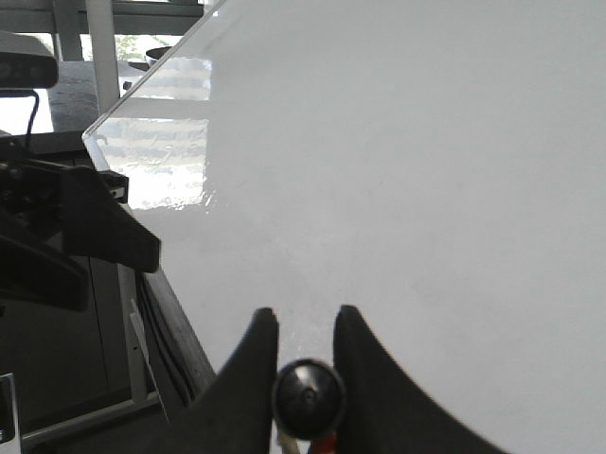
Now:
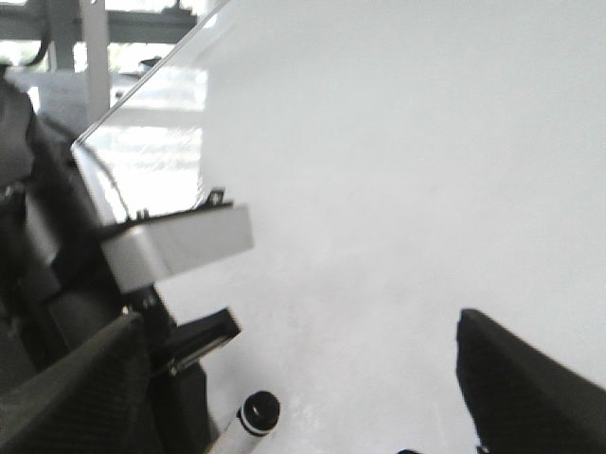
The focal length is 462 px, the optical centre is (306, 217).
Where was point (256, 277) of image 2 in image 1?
[267, 274]
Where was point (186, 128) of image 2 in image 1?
[196, 118]
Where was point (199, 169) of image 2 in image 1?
[208, 162]
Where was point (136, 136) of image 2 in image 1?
[145, 128]
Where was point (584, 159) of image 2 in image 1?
out of view
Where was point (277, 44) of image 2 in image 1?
[288, 33]
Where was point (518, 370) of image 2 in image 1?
on the gripper
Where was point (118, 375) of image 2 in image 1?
on the gripper
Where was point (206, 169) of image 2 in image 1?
[216, 162]
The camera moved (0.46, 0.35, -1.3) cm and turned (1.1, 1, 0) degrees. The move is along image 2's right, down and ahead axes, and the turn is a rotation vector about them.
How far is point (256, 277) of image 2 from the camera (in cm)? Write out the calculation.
Match in image 1: (267, 274)
Lens distortion: small
Corrected for the turn = (267, 274) rotated by (-1.1, -1, 0) degrees = (259, 283)
Disparity in y = 283 - 277 = 6 px, too small to triangulate
Estimated depth ≈ 41.8 cm
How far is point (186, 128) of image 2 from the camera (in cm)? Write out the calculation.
Match in image 1: (196, 118)
Lens distortion: small
Corrected for the turn = (196, 118) rotated by (-1.1, -1, 0) degrees = (188, 127)
Disparity in x = 188 - 186 = 2 px, too small to triangulate
Estimated depth ≈ 66.4 cm
